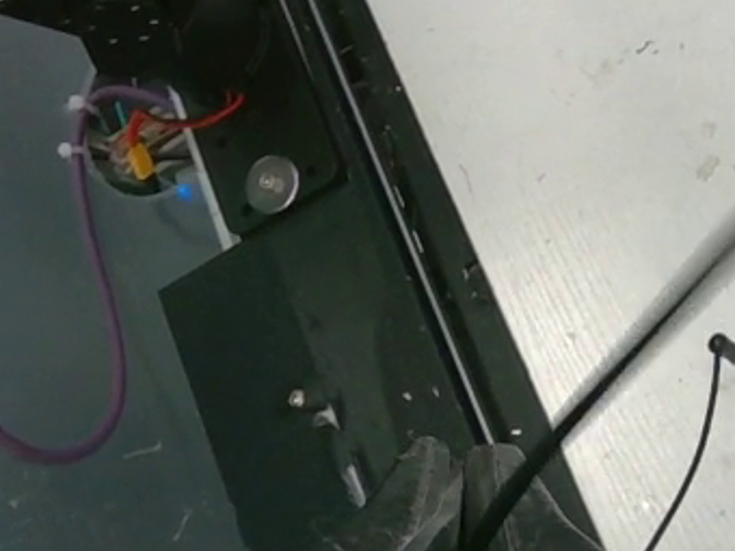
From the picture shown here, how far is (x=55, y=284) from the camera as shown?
1.809ft

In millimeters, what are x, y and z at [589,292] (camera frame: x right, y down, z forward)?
(98, 8, 405)

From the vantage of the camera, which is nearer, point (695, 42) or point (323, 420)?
point (695, 42)

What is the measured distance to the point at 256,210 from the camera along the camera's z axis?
0.481 meters

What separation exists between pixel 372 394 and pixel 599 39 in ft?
0.633

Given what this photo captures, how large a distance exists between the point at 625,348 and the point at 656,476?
0.056 metres

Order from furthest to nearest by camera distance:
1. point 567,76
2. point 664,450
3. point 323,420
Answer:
point 323,420
point 567,76
point 664,450

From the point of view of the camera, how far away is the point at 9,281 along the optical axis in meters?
0.568

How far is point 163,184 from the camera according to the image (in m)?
0.523

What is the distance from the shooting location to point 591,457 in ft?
1.291

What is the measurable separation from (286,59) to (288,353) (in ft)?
0.484

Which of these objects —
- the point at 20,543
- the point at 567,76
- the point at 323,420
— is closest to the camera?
the point at 567,76

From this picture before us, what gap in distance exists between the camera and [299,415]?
46.1 centimetres

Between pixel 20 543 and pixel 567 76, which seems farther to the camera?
pixel 20 543

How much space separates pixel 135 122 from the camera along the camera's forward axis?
19.97 inches

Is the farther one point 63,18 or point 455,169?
point 455,169

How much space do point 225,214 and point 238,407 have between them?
9.8cm

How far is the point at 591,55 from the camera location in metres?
0.420

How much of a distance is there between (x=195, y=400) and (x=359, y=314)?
10.4 centimetres

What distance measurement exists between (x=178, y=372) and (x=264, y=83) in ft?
0.509

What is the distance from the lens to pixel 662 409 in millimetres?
382

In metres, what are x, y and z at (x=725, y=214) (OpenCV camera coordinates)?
(0.150, -0.026, 0.382)

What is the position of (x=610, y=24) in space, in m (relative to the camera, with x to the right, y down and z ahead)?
(0.110, -0.112, 0.418)
